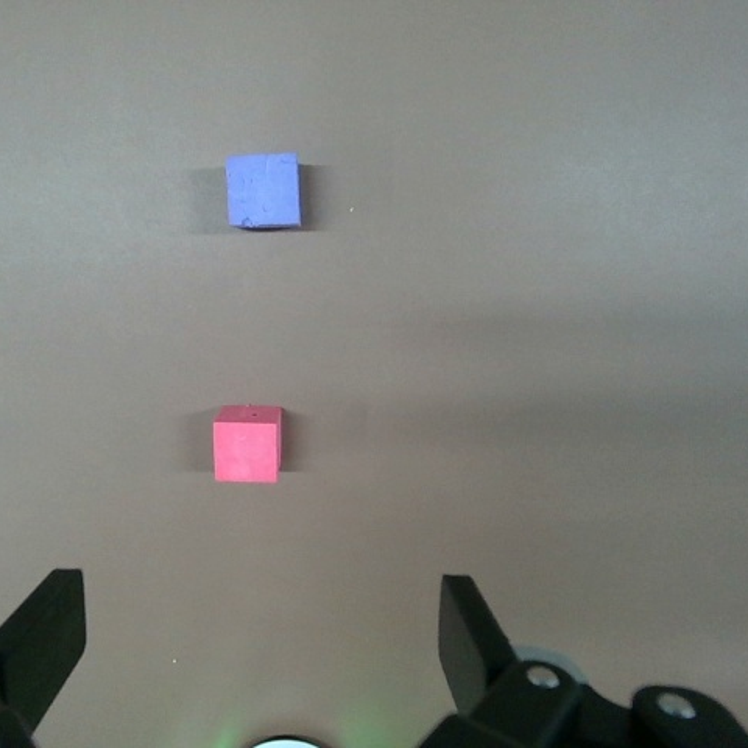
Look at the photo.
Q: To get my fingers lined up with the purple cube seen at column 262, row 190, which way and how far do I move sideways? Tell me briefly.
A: 0.9in to the left or so.
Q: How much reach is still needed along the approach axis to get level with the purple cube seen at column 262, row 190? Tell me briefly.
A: Around 14.6in forward.
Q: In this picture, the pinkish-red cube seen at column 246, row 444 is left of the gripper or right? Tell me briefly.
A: Left, that's it.
